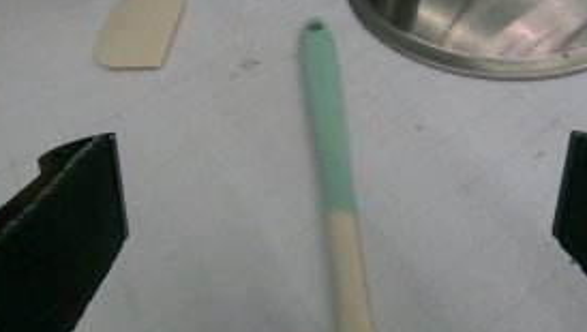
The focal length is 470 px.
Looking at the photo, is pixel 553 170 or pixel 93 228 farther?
pixel 553 170

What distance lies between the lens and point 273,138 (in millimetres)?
191

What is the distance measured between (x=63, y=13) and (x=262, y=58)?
0.128 m

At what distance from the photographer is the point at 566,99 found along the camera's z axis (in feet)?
0.607

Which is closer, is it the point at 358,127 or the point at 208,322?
the point at 208,322

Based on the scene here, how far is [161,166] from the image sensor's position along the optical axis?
190mm

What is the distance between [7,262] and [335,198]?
11.7 cm

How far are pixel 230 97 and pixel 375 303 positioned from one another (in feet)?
0.353

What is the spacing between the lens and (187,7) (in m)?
0.247

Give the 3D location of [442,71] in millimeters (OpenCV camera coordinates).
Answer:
(65, -41, 201)

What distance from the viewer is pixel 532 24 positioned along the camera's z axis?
20.3cm

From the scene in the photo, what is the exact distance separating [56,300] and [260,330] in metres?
0.087

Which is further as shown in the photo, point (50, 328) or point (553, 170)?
point (553, 170)

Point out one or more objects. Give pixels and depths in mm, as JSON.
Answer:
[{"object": "spoon", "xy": [333, 166], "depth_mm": 174}]

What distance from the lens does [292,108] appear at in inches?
7.82

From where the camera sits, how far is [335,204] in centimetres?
16.5

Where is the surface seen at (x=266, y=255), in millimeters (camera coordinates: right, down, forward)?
(-9, 31, 163)

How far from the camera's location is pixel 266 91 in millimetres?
206
